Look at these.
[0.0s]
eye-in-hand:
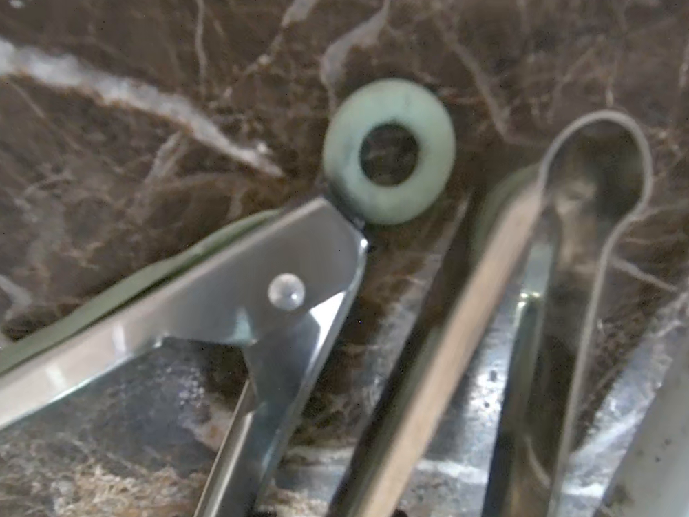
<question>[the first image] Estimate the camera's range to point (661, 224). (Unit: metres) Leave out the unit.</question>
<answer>0.097</answer>
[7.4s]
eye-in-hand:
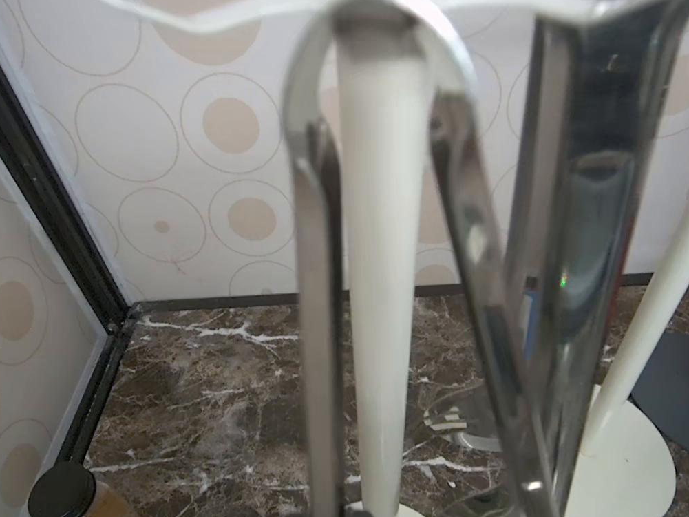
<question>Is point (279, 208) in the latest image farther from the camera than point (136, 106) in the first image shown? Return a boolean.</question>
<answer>true</answer>
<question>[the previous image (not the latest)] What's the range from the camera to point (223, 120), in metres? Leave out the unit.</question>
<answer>0.085</answer>
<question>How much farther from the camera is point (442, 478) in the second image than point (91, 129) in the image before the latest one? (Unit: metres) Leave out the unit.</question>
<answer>0.332</answer>
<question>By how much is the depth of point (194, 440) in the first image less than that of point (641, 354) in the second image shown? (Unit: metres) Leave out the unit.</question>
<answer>0.229</answer>
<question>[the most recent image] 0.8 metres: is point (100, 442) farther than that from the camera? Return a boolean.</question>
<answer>false</answer>
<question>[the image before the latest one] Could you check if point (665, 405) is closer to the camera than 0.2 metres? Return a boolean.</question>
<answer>true</answer>
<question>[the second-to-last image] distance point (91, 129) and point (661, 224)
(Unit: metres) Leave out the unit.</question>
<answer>0.113</answer>
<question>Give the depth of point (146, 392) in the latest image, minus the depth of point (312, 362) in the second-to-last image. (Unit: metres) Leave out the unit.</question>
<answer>0.417</answer>
